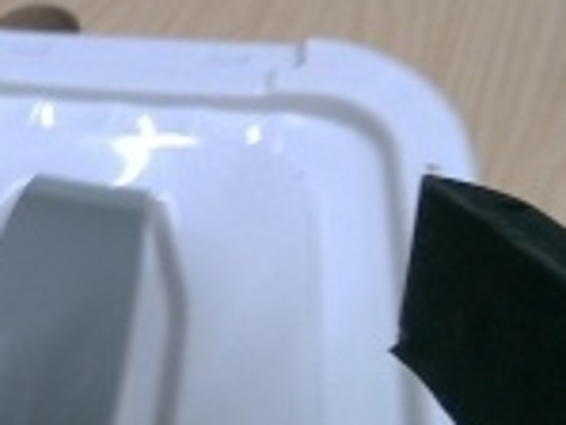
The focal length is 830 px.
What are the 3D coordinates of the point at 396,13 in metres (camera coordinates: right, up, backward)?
(0.055, 0.101, -0.439)

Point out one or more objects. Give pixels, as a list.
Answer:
- grey handle (39, 385)

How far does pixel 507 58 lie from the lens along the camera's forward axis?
42.2 cm

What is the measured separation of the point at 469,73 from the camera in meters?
0.41

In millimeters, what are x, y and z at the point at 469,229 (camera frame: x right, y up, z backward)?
(19, -2, -97)

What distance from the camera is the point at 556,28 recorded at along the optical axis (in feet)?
1.44

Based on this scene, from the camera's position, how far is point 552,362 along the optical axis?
0.09 meters

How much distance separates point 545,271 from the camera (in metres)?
0.09

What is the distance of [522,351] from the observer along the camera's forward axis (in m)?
0.09

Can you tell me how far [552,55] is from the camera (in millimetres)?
425

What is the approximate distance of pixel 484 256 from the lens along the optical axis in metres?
0.10
